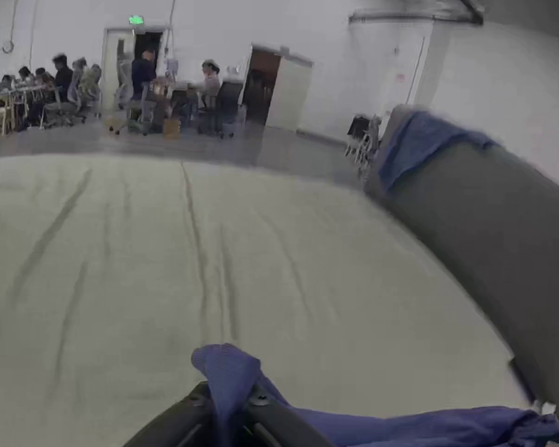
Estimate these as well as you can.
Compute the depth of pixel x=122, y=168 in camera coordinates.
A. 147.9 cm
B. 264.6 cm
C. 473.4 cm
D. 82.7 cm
D. 82.7 cm

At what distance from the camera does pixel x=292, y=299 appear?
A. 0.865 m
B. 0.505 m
B. 0.505 m

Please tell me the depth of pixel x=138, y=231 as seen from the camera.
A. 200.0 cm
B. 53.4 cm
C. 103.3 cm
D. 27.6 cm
B. 53.4 cm

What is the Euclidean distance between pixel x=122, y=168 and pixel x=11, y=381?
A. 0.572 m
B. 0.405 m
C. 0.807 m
C. 0.807 m

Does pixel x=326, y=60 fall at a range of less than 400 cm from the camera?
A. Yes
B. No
B. No

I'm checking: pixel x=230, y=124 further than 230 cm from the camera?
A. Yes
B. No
A. Yes

